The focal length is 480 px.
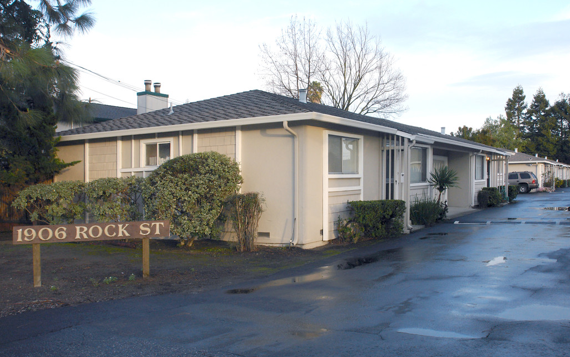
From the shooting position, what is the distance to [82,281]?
764 centimetres

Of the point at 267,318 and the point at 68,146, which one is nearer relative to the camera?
the point at 267,318

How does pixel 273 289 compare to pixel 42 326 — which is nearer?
pixel 42 326

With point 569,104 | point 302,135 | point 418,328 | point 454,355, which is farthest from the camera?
point 569,104

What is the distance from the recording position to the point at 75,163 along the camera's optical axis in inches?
575

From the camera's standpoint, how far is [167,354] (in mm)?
4446

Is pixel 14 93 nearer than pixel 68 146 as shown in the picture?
Yes

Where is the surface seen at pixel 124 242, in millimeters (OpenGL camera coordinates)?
(-3972, -1592, -11973)

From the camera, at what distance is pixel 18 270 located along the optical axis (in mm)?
8556

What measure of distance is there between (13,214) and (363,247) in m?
10.7

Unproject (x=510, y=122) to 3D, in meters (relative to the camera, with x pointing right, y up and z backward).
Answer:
(33.78, 8.38, -71.73)

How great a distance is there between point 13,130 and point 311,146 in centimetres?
846

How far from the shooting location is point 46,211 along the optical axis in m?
12.8

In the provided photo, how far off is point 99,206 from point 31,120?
2431 mm

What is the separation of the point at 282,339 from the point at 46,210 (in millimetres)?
10116

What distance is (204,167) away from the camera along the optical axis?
34.5ft

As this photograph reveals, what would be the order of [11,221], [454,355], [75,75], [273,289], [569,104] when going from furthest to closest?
[569,104] → [11,221] → [75,75] → [273,289] → [454,355]

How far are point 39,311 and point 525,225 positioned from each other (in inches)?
512

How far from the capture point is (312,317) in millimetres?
5550

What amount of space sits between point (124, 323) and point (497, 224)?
1254 cm

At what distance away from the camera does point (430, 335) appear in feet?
15.5

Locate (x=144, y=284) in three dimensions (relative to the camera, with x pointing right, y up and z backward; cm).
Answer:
(-217, -163, -745)

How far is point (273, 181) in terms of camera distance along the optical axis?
11.2m
